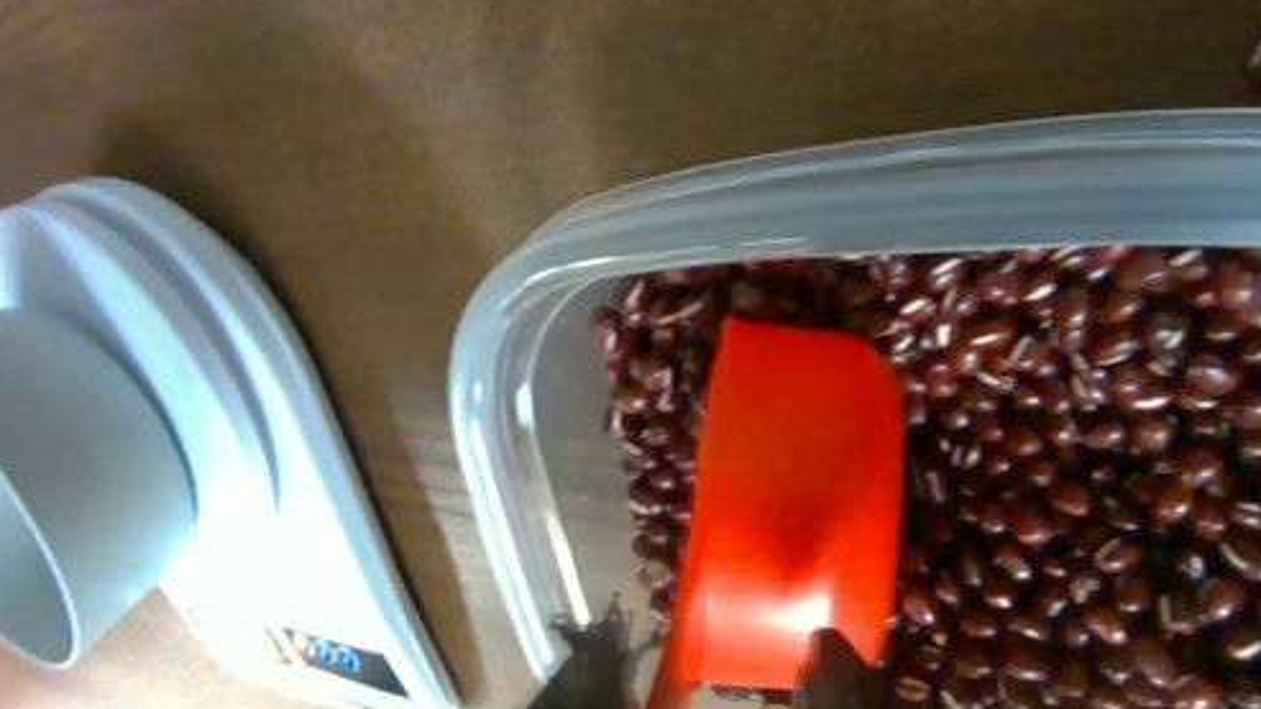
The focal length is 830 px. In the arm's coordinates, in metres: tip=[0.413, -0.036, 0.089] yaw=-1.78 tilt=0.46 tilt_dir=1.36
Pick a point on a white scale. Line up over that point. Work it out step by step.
White scale: at (98, 257)
Spot straight below the gripper: (783, 579)
Error right in the picture ≈ -0.241 m
Error up in the picture ≈ -0.003 m
Picture right, in the arm's axes = (cos(yaw), sin(yaw)) = (cos(-1.78), sin(-1.78)) = (-0.208, -0.978)
Picture up, in the arm's axes = (-sin(yaw), cos(yaw)) = (0.978, -0.208)
Move = error right * picture right + error up * picture up = -0.241 * (-0.208, -0.978) + (-0.003) * (0.978, -0.208) = (0.047, 0.236) m
New position = tip + move = (0.413, -0.036) + (0.047, 0.236) = (0.460, 0.200) m
Distance to move = sqrt(0.047^2 + 0.236^2) = 0.241 m
Lined up to begin with (within 0.02 m)? 0.241 >= 0.02, so no
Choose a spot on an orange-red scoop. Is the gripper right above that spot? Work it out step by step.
Orange-red scoop: at (796, 515)
Spot straight below the gripper: (783, 579)
Error right in the picture ≈ 0.000 m
Error up in the picture ≈ 0.006 m
Picture right, in the arm's axes = (cos(yaw), sin(yaw)) = (cos(-1.78), sin(-1.78)) = (-0.208, -0.978)
Picture up, in the arm's axes = (-sin(yaw), cos(yaw)) = (0.978, -0.208)
Move = error right * picture right + error up * picture up = 0.000 * (-0.208, -0.978) + 0.006 * (0.978, -0.208) = (0.006, -0.001) m
New position = tip + move = (0.413, -0.036) + (0.006, -0.001) = (0.419, -0.037) m
Distance to move = sqrt(0.006^2 + (-0.001)^2) = 0.006 m
Lined up (within 0.02 m)? 0.006 < 0.02, so yes
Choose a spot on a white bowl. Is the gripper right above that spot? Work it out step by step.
White bowl: at (52, 490)
Spot straight below the gripper: (783, 579)
Error right in the picture ≈ -0.217 m
Error up in the picture ≈ -0.054 m (as if seen from straight overhead; perspective puts the point's pixel above the landing spot)
Picture right, in the arm's axes = (cos(yaw), sin(yaw)) = (cos(-1.78), sin(-1.78)) = (-0.208, -0.978)
Picture up, in the arm's axes = (-sin(yaw), cos(yaw)) = (0.978, -0.208)
Move = error right * picture right + error up * picture up = -0.217 * (-0.208, -0.978) + (-0.054) * (0.978, -0.208) = (-0.008, 0.223) m
New position = tip + move = (0.413, -0.036) + (-0.008, 0.223) = (0.405, 0.187) m
Distance to move = sqrt((-0.008)^2 + 0.223^2) = 0.223 m
Lined up (within 0.02 m)? 0.223 >= 0.02, so no
